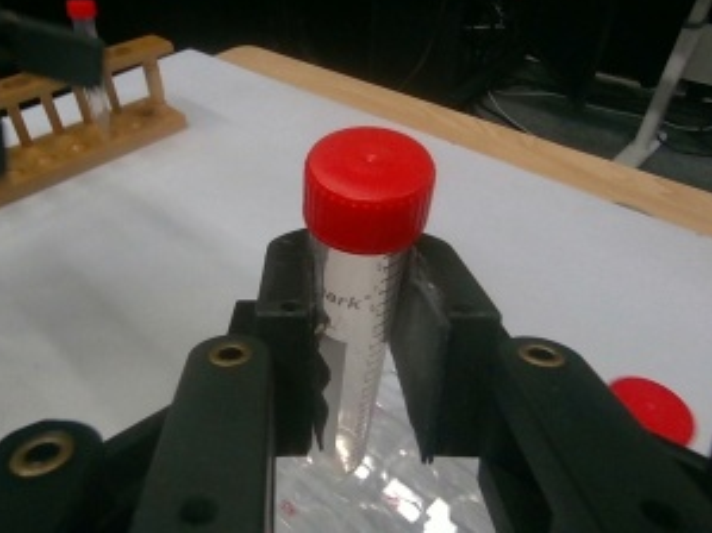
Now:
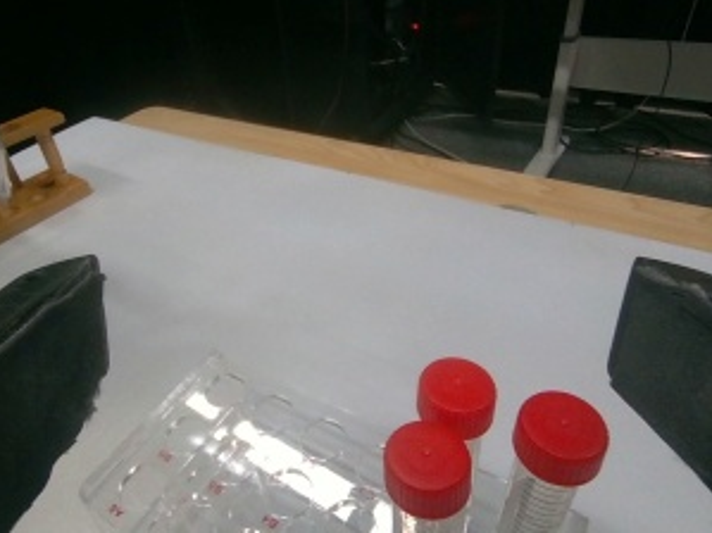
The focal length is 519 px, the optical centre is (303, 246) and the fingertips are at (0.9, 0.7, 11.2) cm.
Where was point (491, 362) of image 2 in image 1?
[602, 367]
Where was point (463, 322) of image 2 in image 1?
[573, 321]
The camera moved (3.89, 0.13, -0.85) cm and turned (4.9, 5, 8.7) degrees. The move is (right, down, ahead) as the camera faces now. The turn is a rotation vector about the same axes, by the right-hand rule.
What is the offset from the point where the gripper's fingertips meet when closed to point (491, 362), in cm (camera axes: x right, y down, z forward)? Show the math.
In image 1: (602, 367)
Lens distortion: small
With the camera's turn undone = (602, 367) rotated by (-4.9, -5, -8.7) degrees = (567, 365)
Disparity in x = 567 − 491 = 76 px
Pixels from centre = 567 − 303 = 264 px
Depth = (focal length × move right − pixels from centre × move ahead) ÷ disparity = (519 × 3.89 − 264 × (-0.85)) ÷ 76 = (2018.91 − (-224.4)) ÷ 76 = 2243.31 ÷ 76 = 29.5 cm
Right of the camera = (x − centre x) × depth ÷ focal length = (491 − 303) × 29.5 ÷ 519 = 10.7 cm
Down from the camera = (y − centre y) × depth ÷ focal length = (362 − 246) × 29.5 ÷ 519 = 6.6 cm
Offset = (right, down, depth) − fingertips = (10.7, 6.6, 29.5) − (0.9, 0.7, 11.2) = (9.8, 5.9, 18.3) cm
Between the fingers? no
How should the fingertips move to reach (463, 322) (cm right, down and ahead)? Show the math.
In image 1: (573, 321)
Lens distortion: small
With the camera's turn undone = (573, 321) rotated by (-4.9, -5, -8.7) degrees = (532, 325)
Disparity in x = 532 − 463 = 69 px
Pixels from centre = 532 − 303 = 229 px
Depth = (focal length × move right − pixels from centre × move ahead) ÷ disparity = (519 × 3.89 − 229 × (-0.85)) ÷ 69 = (2018.91 − (-194.65)) ÷ 69 = 2213.56 ÷ 69 = 32.1 cm
Right of the camera = (x − centre x) × depth ÷ focal length = (463 − 303) × 32.1 ÷ 519 = 9.9 cm
Down from the camera = (y − centre y) × depth ÷ focal length = (322 − 246) × 32.1 ÷ 519 = 4.7 cm
Offset = (right, down, depth) − fingertips = (9.9, 4.7, 32.1) − (0.9, 0.7, 11.2) = (9.0, 4.0, 20.9) cm
Between the fingers? no
